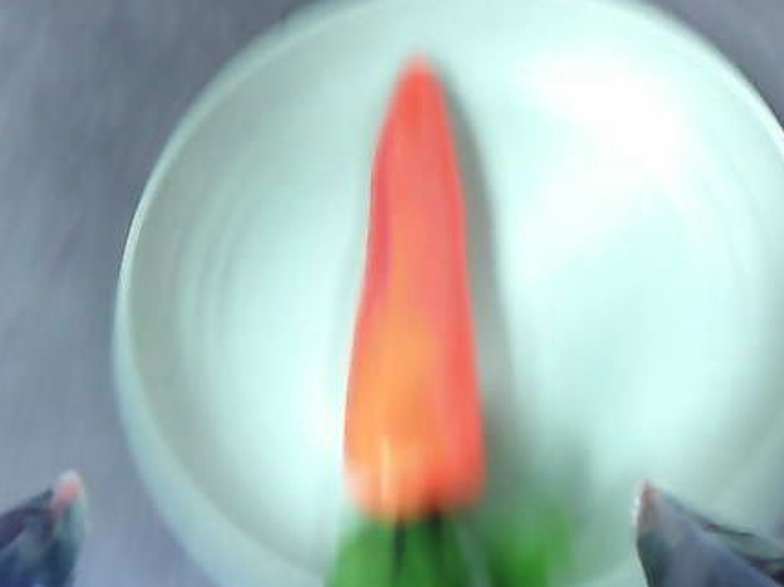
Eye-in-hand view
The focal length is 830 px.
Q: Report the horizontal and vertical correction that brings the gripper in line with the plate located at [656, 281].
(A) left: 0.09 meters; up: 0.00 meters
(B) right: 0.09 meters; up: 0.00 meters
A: B
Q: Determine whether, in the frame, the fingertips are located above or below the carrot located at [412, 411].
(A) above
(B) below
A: B
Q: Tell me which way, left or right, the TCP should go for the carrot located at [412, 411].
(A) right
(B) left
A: A
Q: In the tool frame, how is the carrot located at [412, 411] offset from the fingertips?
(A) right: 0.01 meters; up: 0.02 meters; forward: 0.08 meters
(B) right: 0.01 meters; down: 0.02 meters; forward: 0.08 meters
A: B
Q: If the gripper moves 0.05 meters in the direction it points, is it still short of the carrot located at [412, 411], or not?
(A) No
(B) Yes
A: B
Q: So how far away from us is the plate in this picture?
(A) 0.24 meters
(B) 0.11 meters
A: A
